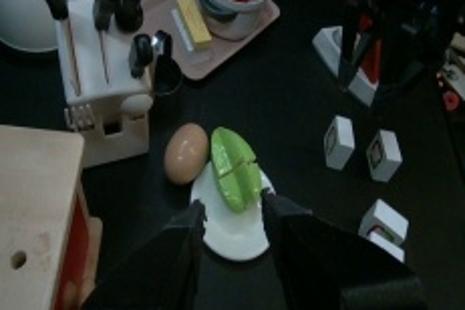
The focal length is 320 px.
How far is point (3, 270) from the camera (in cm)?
18.4
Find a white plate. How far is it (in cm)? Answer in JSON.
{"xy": [234, 234], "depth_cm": 33.3}
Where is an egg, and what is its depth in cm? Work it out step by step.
Location: (186, 151)
Opposite edges: (167, 144), (203, 162)
Apparent span = sqrt((203 - 167)**2 + (162 - 144)**2) = 40 px
True span ~ 4.1 cm
Distance from the camera = focal length * true span / apparent span = 320 * 4.1 / 40 = 32.8 cm
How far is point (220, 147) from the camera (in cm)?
34.7
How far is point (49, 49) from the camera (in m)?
0.388
